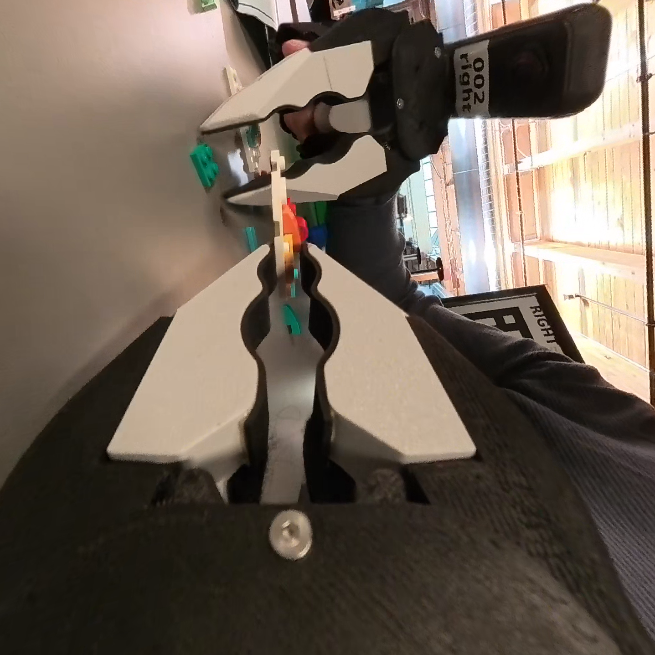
Give me the depth of the spot at column 402, row 370. Measure in centimeters. No need to be exact. Leave out the unit.
8
Tell me how far into the scene the spot at column 257, row 11 sits, measured from the camera. Measure in centimeters. No need to be exact. Leave out the unit.
25
Depth reading at the spot at column 519, row 58? Measure in centimeters. No need to be exact. Leave out the unit.
18
Between the spot at column 315, row 438 and the spot at column 455, row 472, what's closest to the camera?
spot at column 455, row 472
